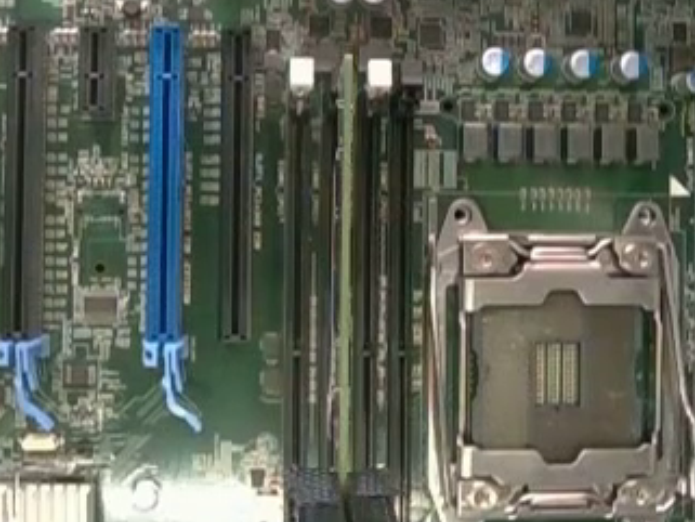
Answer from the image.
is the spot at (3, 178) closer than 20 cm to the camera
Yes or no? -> no
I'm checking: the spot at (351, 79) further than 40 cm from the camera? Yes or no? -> no
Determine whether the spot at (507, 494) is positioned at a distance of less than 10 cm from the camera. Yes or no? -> no
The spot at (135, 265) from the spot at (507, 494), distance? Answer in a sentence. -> It's about 12.9 cm.
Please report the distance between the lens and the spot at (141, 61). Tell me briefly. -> Maybe 24.6 cm.
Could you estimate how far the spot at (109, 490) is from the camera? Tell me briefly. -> Around 25.3 cm.
